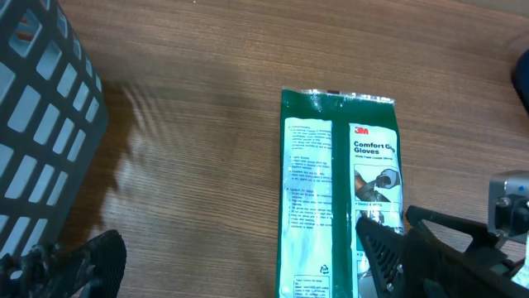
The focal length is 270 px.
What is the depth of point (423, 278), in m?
0.08
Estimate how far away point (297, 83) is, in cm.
32.4
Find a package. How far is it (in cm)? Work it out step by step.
Position in the image: (340, 140)
Edge pixels: (281, 193), (402, 196)
Apparent span = sqrt((402 - 281)**2 + (196 - 193)**2) = 121 px
Real span ~ 12.3 cm
Depth = focal length * real span / apparent span = 270 * 12.3 / 121 = 27.4 cm
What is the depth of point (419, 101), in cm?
33.5
